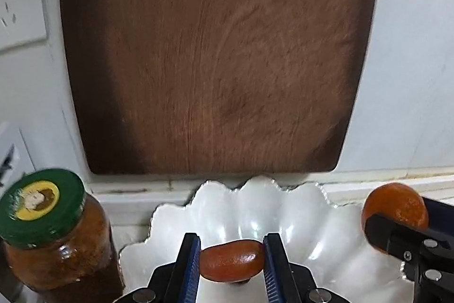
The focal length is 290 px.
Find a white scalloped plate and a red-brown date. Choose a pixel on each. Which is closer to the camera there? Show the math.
White scalloped plate: at (334, 224), depth ≈ 31.9 cm
Red-brown date: at (231, 261), depth ≈ 11.3 cm
Compare the depths: 11.3 < 31.9
Closer: red-brown date
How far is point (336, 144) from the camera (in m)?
0.290
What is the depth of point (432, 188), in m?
0.394
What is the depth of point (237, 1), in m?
0.200
